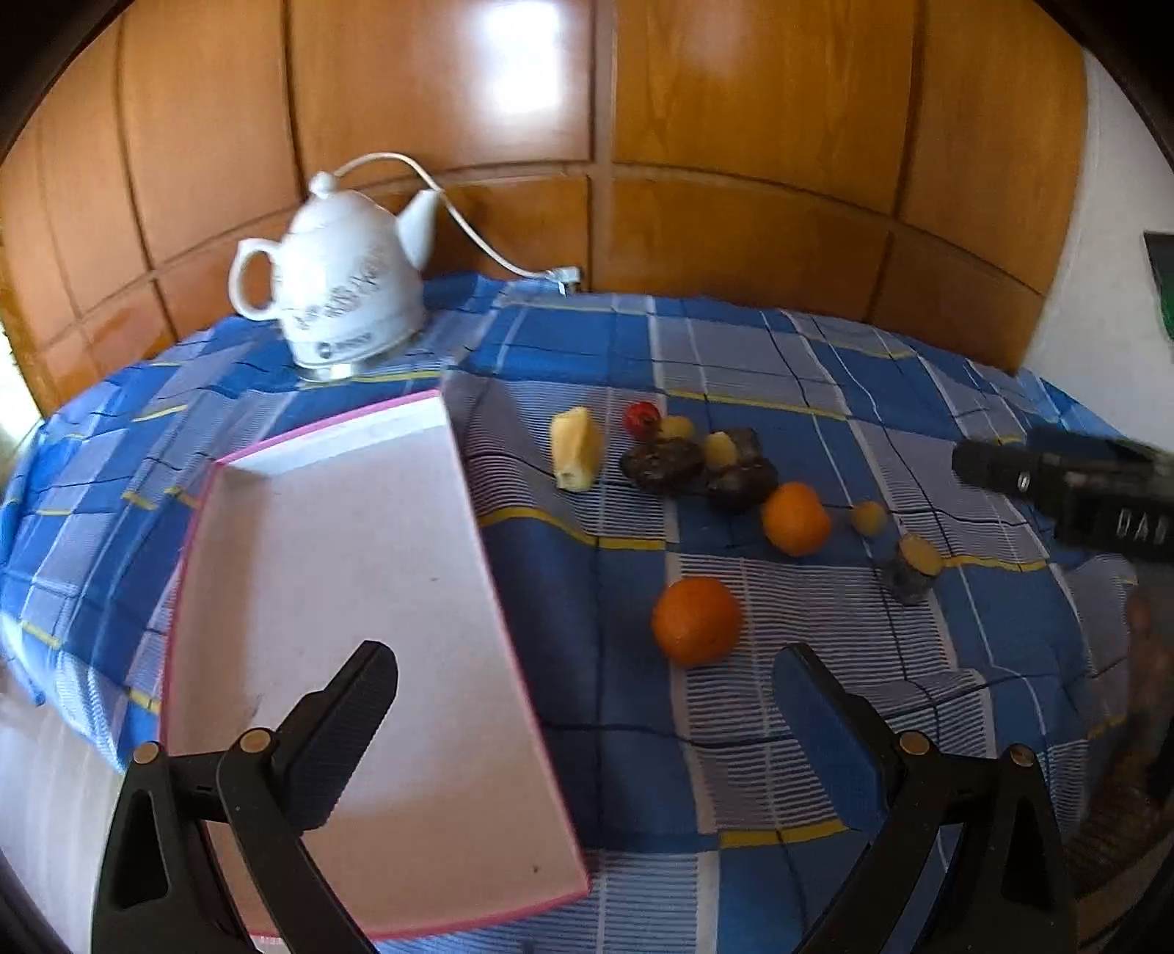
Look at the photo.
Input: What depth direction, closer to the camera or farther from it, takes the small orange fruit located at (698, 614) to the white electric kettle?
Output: farther
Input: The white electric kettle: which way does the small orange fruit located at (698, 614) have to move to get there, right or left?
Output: left
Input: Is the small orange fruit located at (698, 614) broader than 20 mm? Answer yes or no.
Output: yes
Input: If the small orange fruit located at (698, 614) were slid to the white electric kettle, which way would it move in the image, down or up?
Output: up
